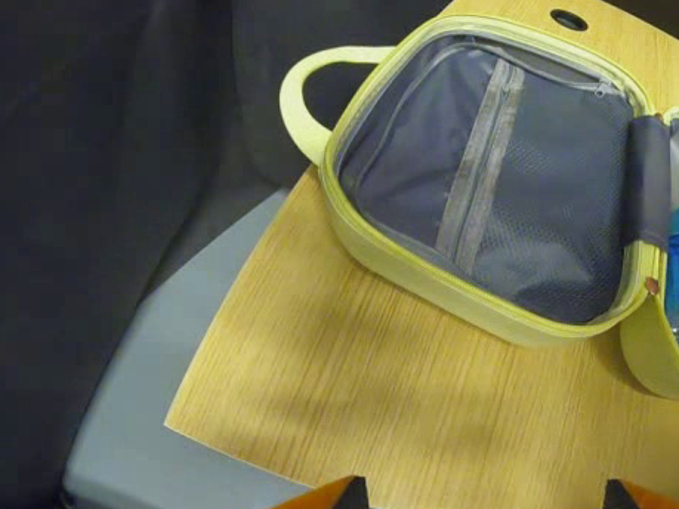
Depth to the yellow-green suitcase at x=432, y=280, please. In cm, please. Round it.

Roughly 30 cm

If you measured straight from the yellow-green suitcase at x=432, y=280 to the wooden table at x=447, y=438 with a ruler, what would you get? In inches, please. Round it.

Roughly 5 in

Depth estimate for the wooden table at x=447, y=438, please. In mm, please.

Roughly 285 mm

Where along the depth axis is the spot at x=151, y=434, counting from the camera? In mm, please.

Roughly 1017 mm

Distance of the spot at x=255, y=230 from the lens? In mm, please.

Roughly 1186 mm

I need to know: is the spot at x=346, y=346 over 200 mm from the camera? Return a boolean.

True

